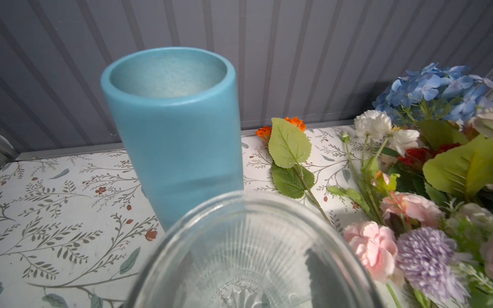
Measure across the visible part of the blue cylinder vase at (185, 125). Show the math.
Real size ≈ 7.0 cm
Endpoints: (127, 151), (237, 103)
Apparent size = √((237 - 127)² + (151 - 103)²) = 120 px
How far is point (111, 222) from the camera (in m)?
0.256
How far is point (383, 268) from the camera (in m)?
0.185
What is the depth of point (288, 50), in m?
0.336
